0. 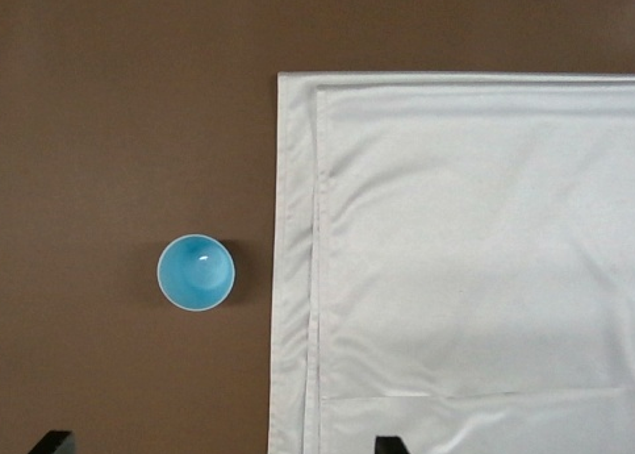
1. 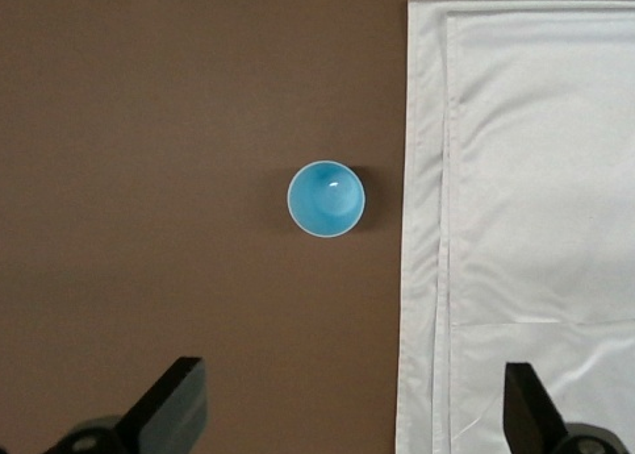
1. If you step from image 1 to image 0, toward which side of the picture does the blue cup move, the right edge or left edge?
Left edge.
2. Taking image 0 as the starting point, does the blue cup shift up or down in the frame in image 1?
Up.
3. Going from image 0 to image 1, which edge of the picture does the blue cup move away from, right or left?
Left.
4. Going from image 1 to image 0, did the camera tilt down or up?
Up.
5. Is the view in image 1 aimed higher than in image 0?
No.
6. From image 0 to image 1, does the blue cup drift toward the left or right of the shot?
Right.
